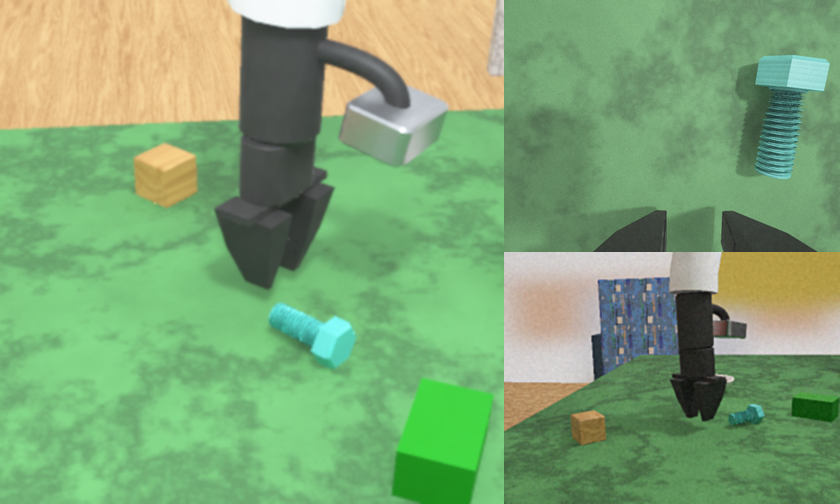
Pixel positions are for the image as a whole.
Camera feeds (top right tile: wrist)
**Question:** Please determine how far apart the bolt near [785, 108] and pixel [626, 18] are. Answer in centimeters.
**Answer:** About 7.7 centimeters

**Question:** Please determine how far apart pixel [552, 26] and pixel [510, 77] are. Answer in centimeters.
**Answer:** About 3.0 centimeters

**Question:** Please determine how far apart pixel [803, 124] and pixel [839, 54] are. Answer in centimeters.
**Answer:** About 3.6 centimeters

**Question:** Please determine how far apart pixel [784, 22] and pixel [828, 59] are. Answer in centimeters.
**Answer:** About 2.8 centimeters

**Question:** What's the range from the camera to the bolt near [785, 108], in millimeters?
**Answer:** About 99 millimeters

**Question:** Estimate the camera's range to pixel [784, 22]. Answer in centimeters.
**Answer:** About 11.1 centimeters

